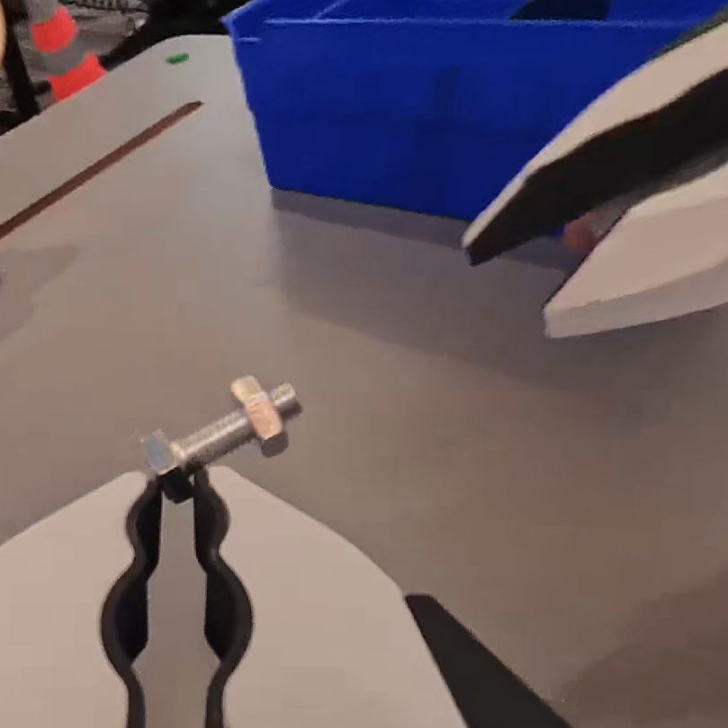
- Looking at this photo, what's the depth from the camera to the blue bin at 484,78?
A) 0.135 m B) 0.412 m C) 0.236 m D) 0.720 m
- B
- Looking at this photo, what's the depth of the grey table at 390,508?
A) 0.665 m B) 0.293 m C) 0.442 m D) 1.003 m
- B
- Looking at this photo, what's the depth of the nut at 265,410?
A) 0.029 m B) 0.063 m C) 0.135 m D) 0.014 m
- C
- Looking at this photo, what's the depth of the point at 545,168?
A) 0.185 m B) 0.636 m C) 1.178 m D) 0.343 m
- A
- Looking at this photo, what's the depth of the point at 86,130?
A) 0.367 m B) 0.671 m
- B
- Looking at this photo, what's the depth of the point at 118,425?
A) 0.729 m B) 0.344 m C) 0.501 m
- B
